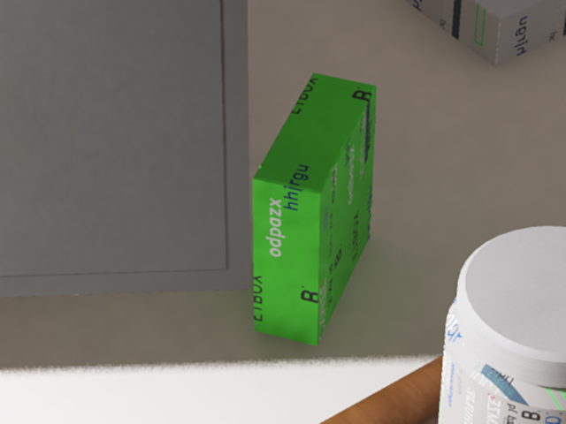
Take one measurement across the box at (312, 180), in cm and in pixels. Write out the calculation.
Physical span ≈ 11.2 cm
Edges: (306, 342), (317, 73)
Span in pixels = √((317 − 306)² + (342 − 73)²) = 269 px
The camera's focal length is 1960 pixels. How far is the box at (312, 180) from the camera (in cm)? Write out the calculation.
Depth = focal length × physical span / span in pixels = 1960 × 11.2 / 269 = 81.6 cm
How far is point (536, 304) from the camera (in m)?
0.61
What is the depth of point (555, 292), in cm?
61.9
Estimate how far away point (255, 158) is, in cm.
90.6
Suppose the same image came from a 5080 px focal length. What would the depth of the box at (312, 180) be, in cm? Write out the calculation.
Depth = focal length × physical span / span in pixels = 5080 × 11.2 / 269 = 211.5 cm
